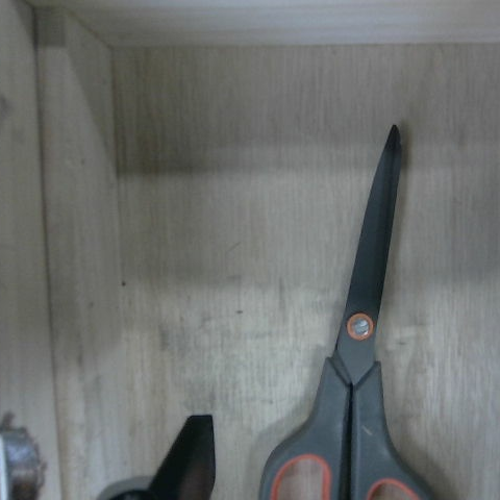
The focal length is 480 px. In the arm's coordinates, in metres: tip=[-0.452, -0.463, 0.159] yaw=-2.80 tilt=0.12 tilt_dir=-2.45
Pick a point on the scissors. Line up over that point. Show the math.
Scissors: pixel (344, 436)
Going straight down, the gripper lands at: (341, 388)
Offset right in the picture ≈ 0.001 m
Offset up in the picture ≈ -0.019 m
Picture right, in the arm's axes = (cos(yaw), sin(yaw)) = (cos(-2.80), sin(-2.80)) = (-0.942, -0.335)
Picture up, in the arm's axes = (-sin(yaw), cos(yaw)) = (0.335, -0.942)
Move = offset right × picture right + offset up × picture up = 0.001 × (-0.942, -0.335) + (-0.019) × (0.335, -0.942) = (-0.007, 0.018) m
New position = tip + move = (-0.452, -0.463) + (-0.007, 0.018) = (-0.459, -0.445) m
Length of the move = √((-0.007)² + 0.018²) = 0.019 m
Already lined up (within 0.02 m)? 0.019 < 0.02, so yes
